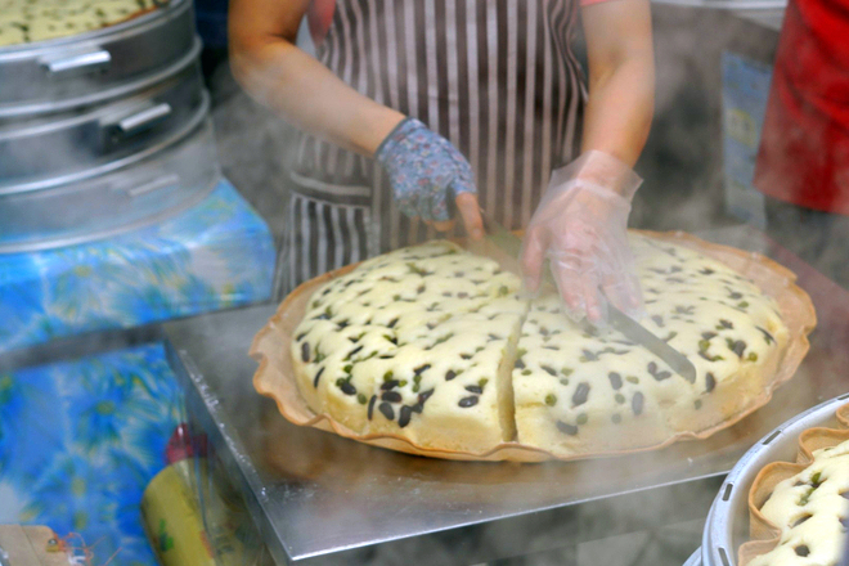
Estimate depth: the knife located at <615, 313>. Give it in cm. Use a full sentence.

The knife located at <615, 313> lies at roughly 120.9 cm from the camera.

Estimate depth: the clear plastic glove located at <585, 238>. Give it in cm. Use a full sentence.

The clear plastic glove located at <585, 238> lies at roughly 125.5 cm from the camera.

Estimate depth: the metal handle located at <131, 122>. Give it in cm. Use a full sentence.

The metal handle located at <131, 122> lies at roughly 166.3 cm from the camera.

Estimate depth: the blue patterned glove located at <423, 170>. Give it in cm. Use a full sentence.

The blue patterned glove located at <423, 170> lies at roughly 130.7 cm from the camera.

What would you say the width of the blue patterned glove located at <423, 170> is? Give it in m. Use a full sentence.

Side to side, the width of the blue patterned glove located at <423, 170> is about 0.079 m.

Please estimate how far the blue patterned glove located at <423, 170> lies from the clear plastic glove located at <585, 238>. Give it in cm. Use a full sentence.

As the crow flies, the blue patterned glove located at <423, 170> to the clear plastic glove located at <585, 238> is 18.3 cm.

